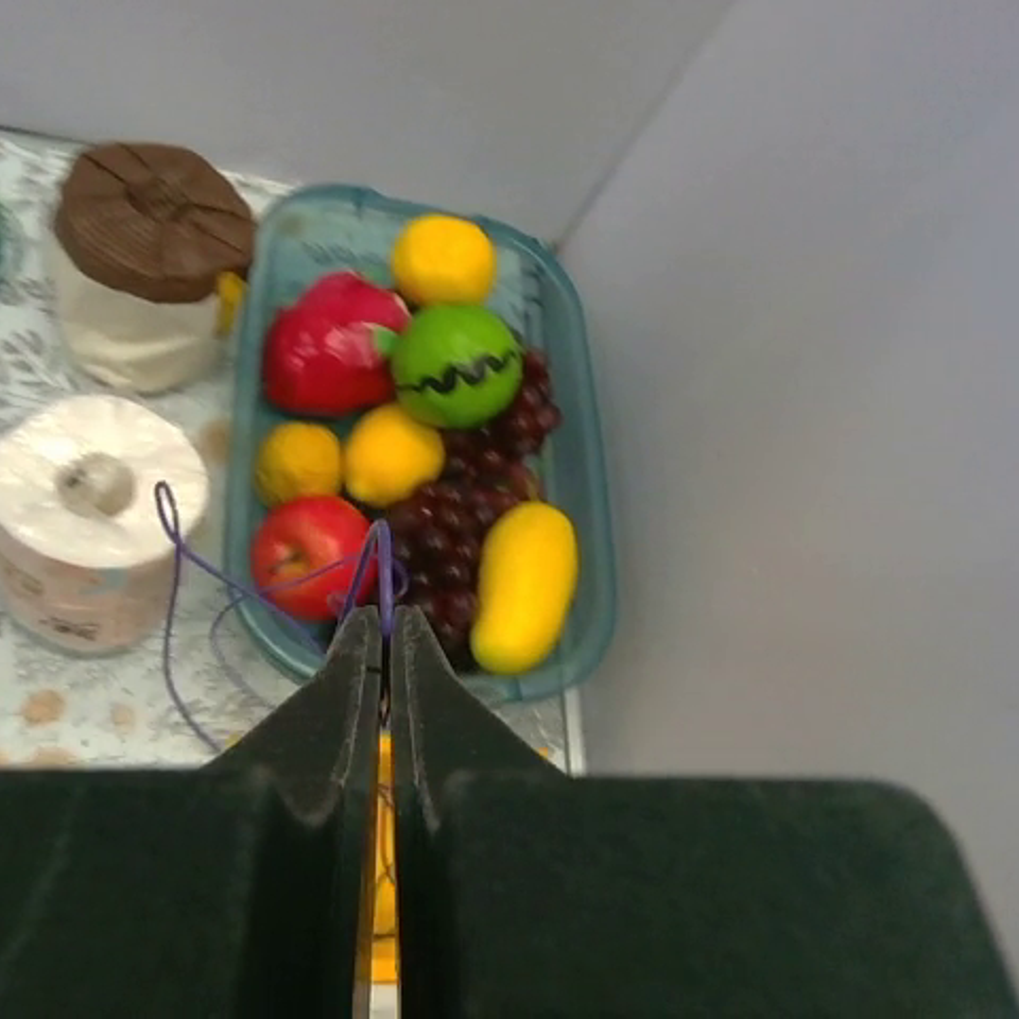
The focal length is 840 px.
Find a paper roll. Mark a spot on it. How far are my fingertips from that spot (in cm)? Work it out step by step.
Where the fingertips would meet: pixel (387, 626), depth ≈ 14.9 cm
Paper roll: pixel (85, 561), depth ≈ 40.6 cm
Forward = object depth - fingertip depth = 40.6 - 14.9 = 25.7 cm
Right of the fingertips ≈ -15.0 cm
Down from the fingertips ≈ 0.2 cm
Distance = √(forward² + right² + down²) = √(25.7² + (-15.0)² + 0.2²) = 29.8 cm
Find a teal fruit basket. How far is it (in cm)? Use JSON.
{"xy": [332, 228], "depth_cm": 60.7}
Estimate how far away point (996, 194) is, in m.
0.360
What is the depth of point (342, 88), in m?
0.629
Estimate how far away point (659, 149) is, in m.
0.628
